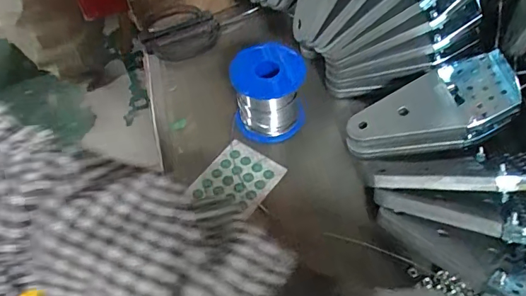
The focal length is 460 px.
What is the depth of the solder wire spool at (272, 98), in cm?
41.7
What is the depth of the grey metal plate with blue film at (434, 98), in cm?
38.8
